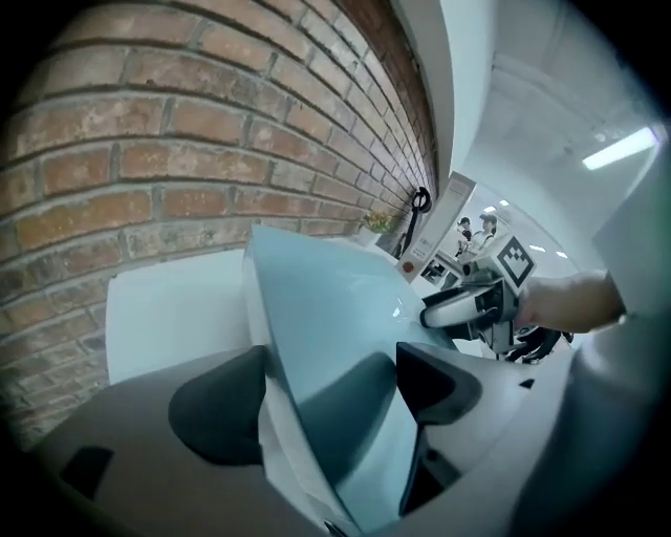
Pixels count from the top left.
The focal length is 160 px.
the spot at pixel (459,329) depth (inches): 7.3
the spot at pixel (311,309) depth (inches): 3.7
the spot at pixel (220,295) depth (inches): 8.1
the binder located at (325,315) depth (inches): 3.7
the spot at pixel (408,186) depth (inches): 34.3
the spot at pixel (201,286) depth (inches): 7.8
